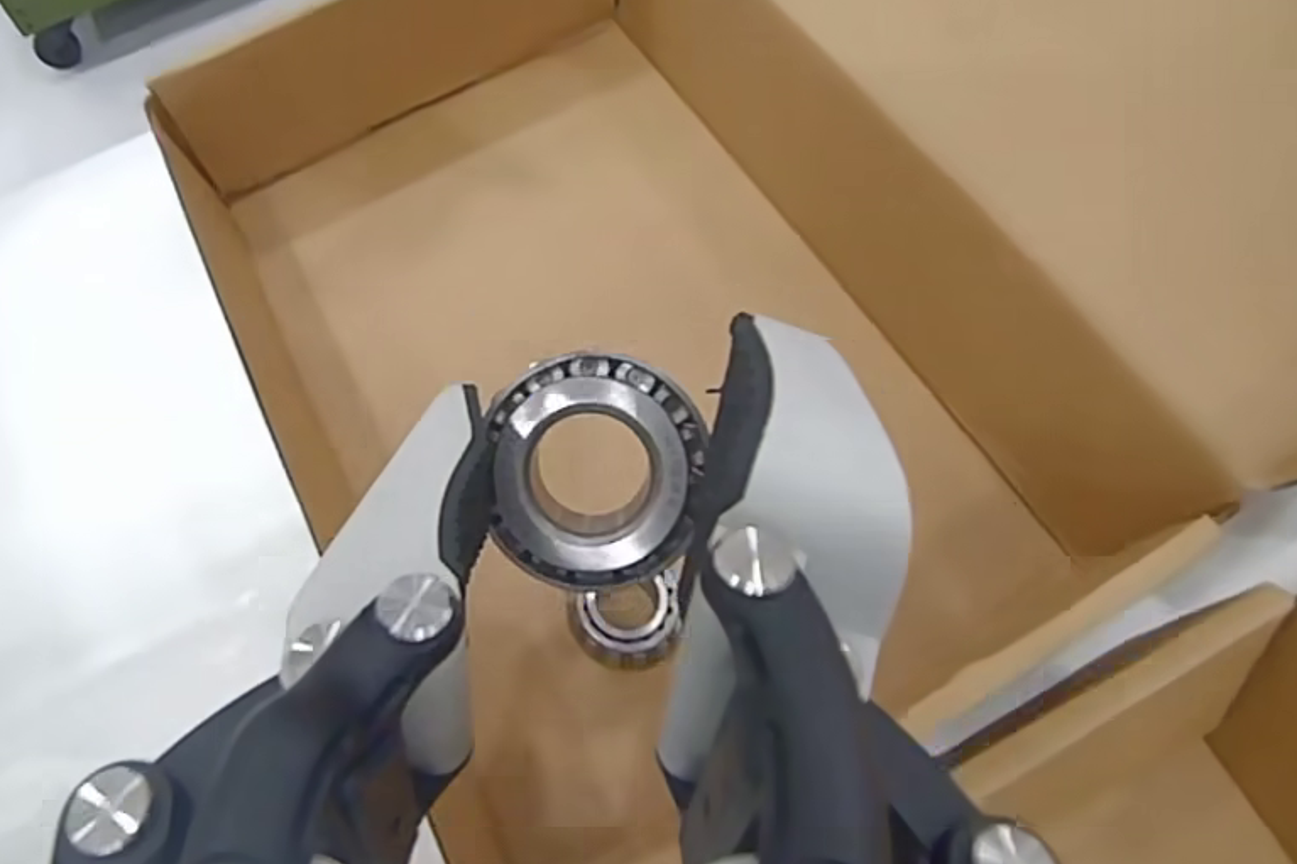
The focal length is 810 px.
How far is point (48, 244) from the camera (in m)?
0.360
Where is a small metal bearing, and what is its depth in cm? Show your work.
Pixel: (563, 548)
Endpoints: (594, 354), (604, 588)
Apparent size = √((604 − 594)² + (588 − 354)²) = 234 px
Real size ≈ 3.4 cm
Depth = focal length × real size / apparent size = 810 × 3.4 / 234 = 11.8 cm
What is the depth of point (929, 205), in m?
0.252
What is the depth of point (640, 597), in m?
0.243
